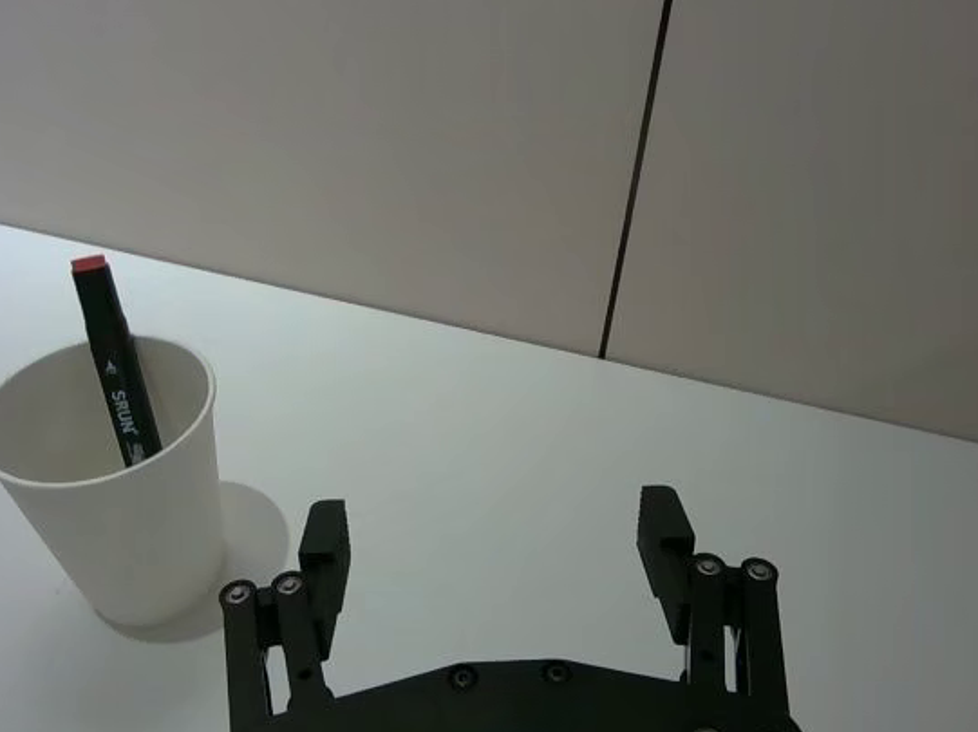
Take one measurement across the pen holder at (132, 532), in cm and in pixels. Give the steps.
Physical span ~ 12.8 cm
Opposite edges: (46, 357), (220, 572)
Apparent span = sqrt((220 - 46)**2 + (572 - 357)**2) = 277 px
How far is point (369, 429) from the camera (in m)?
0.443
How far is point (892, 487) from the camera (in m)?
0.425
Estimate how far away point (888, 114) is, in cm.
35.9
